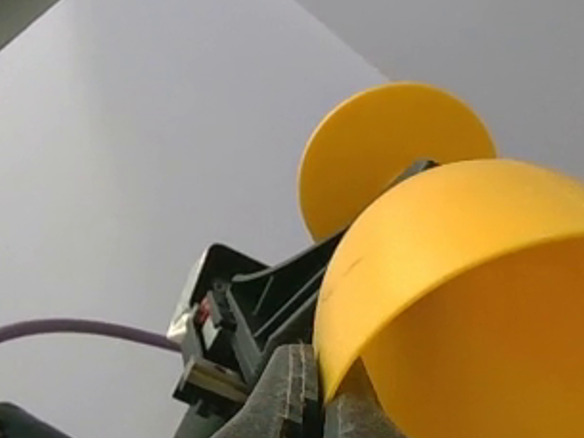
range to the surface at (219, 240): 897 millimeters.
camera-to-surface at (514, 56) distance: 847 millimeters.
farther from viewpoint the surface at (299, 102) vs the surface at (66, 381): The surface at (299, 102).
